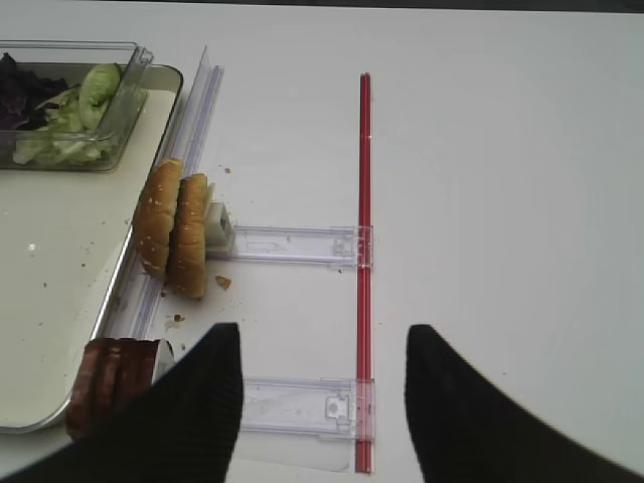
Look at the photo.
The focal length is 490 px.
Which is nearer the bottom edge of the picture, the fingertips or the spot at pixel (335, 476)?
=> The spot at pixel (335, 476)
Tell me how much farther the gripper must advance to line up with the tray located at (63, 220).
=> 29.5 centimeters
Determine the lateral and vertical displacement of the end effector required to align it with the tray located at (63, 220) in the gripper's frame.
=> Left: 21.9 centimeters; down: 7.6 centimeters
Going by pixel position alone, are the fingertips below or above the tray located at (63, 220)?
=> Below
